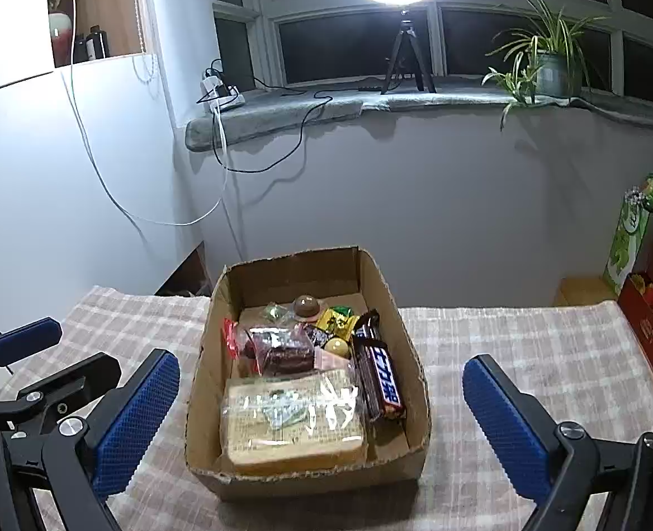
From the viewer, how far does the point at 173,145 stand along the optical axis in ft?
2.496

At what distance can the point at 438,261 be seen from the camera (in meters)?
0.806

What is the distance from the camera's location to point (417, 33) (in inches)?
45.17

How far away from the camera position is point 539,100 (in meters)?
0.554

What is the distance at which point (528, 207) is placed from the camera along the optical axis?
68.8 centimetres

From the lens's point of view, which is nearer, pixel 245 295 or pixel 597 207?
pixel 245 295

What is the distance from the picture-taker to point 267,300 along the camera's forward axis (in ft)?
1.386

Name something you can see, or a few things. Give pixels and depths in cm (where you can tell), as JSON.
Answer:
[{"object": "wrapped bread loaf", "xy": [293, 420], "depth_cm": 24.5}, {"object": "dark red packet", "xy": [280, 347], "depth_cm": 29.3}, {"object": "green carton", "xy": [635, 234]}, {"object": "shallow cardboard box", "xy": [384, 296], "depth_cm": 33.4}, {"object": "windowsill", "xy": [372, 101], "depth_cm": 63.7}, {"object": "checked tablecloth", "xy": [511, 344], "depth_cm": 32.1}]

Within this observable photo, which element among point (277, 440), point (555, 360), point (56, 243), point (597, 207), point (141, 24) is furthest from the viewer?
point (597, 207)

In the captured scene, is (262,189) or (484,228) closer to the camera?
(484,228)

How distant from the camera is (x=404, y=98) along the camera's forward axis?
62.5 centimetres

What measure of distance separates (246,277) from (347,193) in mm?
421

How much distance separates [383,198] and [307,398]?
57.1 centimetres

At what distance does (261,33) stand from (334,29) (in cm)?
30.7

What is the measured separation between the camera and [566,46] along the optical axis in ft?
1.487

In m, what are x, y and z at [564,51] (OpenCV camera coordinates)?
(0.484, -0.425, 0.467)

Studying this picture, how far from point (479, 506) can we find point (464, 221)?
64.8cm

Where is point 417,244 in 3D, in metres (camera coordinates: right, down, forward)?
(0.215, -0.050, 0.793)
